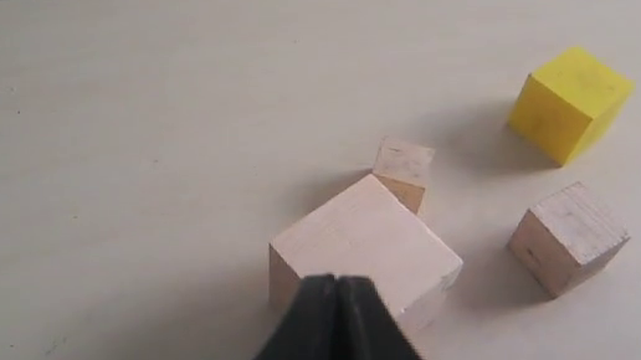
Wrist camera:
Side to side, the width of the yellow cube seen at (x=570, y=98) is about 7.6 cm.
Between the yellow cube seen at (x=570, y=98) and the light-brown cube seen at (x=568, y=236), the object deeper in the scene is the yellow cube.
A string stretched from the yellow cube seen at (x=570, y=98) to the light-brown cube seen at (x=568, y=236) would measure 12.1 cm.
